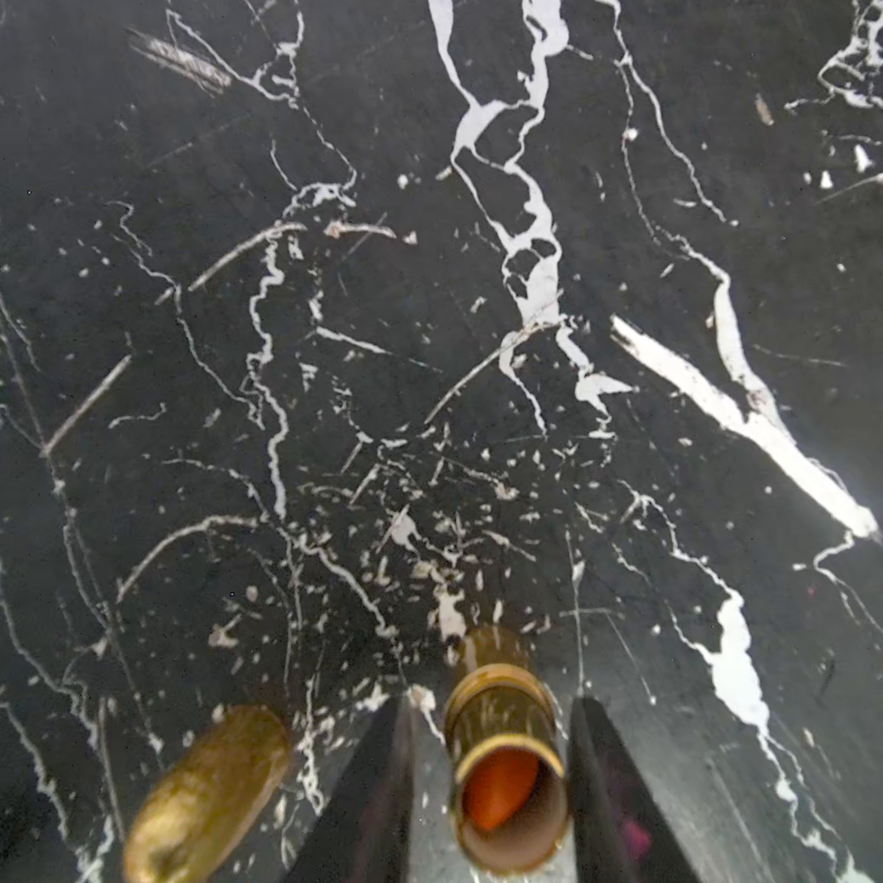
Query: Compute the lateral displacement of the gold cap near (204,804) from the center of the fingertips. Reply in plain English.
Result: The arm's lateral step to align the jaws with the gold cap near (204,804) is 5.1 cm to the left.
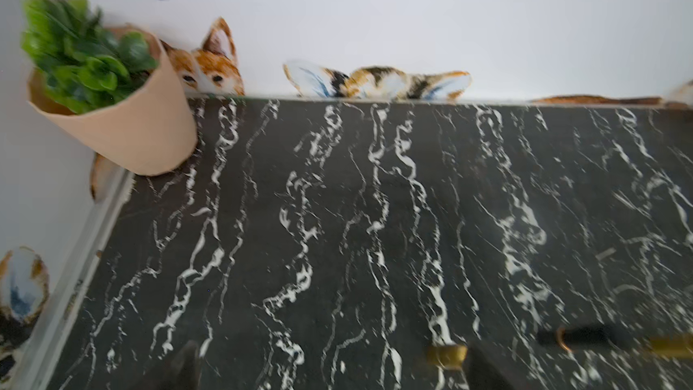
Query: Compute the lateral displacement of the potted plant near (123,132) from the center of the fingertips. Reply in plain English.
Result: The arm's lateral step to align the jaws with the potted plant near (123,132) is 22.5 cm to the left.
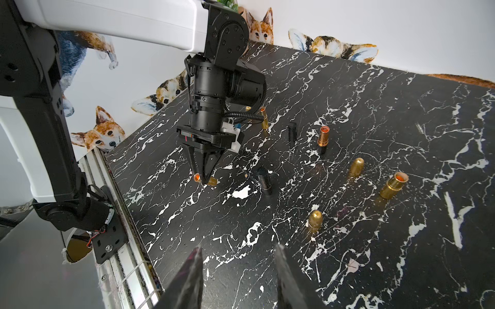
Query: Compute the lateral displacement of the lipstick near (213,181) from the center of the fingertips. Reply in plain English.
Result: The arm's lateral step to align the jaws with the lipstick near (213,181) is 5.7 cm to the left.
